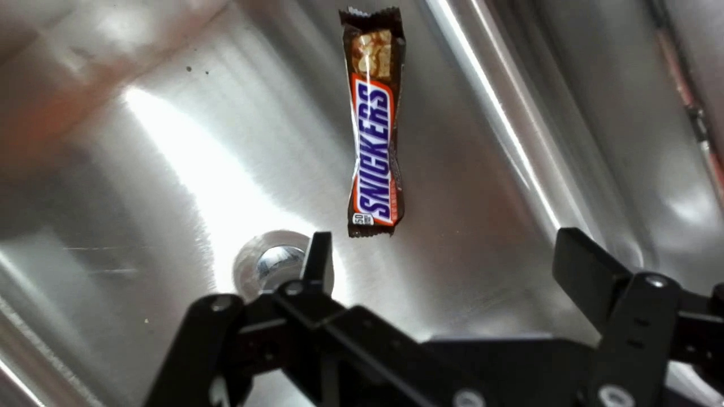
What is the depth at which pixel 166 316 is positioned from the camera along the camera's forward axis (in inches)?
11.38

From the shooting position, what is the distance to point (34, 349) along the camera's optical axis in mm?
289

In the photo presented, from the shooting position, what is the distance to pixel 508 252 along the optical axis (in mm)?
271

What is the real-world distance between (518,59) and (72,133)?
26.8cm

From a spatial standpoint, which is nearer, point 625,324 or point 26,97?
point 625,324

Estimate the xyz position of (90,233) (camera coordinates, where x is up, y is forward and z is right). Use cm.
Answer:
(-1.8, 27.2, -18.0)

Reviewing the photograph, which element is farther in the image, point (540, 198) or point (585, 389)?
point (540, 198)

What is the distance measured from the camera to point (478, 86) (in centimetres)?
24.1

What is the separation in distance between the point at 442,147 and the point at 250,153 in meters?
0.12

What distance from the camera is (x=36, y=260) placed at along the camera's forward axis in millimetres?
278

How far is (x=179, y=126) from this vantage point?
25.1cm

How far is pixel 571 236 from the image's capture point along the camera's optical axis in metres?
0.15

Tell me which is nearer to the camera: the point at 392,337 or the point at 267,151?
the point at 392,337

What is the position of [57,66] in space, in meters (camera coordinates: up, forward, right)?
(0.080, 0.241, -0.178)

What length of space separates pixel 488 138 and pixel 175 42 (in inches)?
7.50

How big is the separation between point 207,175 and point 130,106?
0.06m

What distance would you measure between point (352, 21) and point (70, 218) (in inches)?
8.56

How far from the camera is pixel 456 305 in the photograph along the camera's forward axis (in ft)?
0.93

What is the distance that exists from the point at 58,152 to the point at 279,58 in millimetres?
150

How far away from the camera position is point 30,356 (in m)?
0.29

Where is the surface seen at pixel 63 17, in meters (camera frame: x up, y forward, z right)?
(0.105, 0.232, -0.169)
